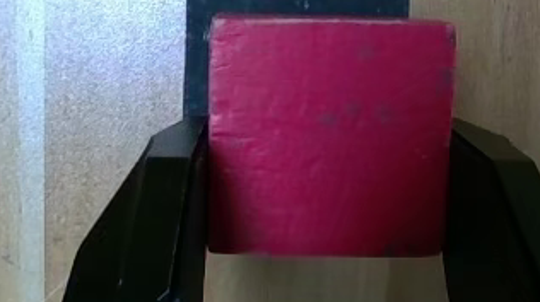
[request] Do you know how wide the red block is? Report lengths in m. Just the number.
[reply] 0.038
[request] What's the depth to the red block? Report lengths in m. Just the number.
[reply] 0.109
